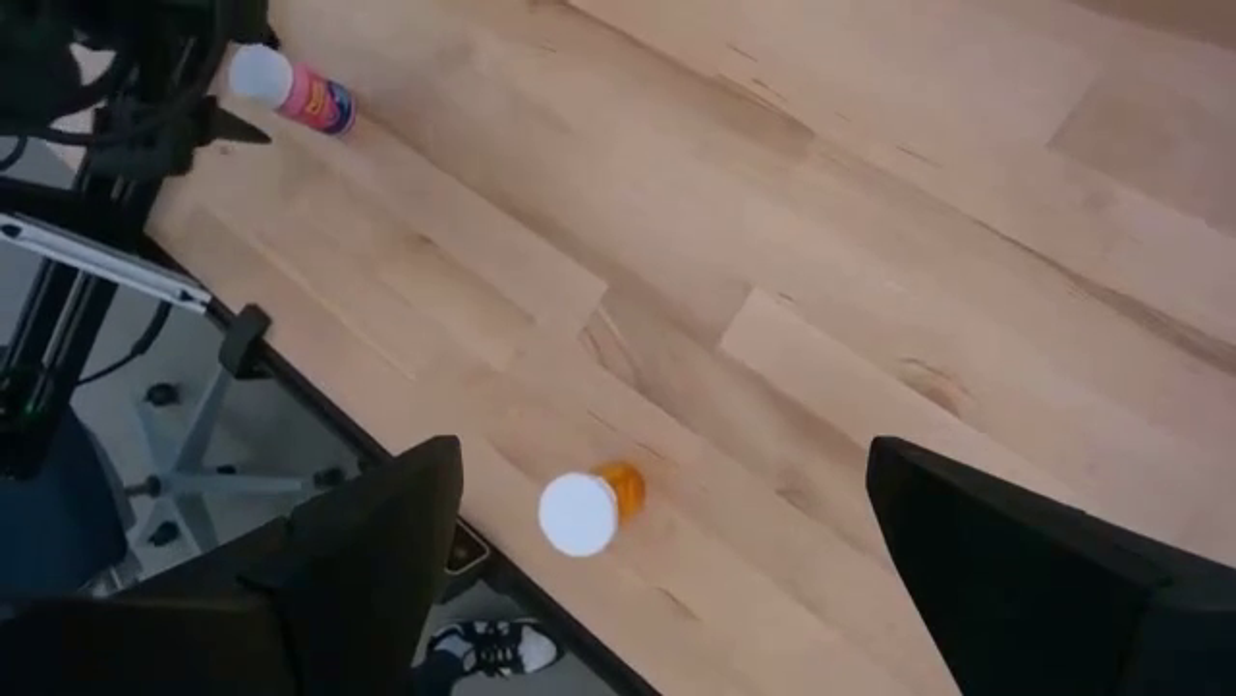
Printed on a clear overhead transparency and flipped over, which side of the pink bottle located at (290,87) would the orange bottle located at (578,507) show up on, right or left? left
If the pink bottle located at (290,87) started tipping sideways toward the orange bottle located at (578,507), which side of the pink bottle located at (290,87), left or right as the camera sees it, would need a brace? right
If objects were handed over in order from the top of the image to the bottom, which of the orange bottle located at (578,507) or the pink bottle located at (290,87) would be handed over last? the orange bottle
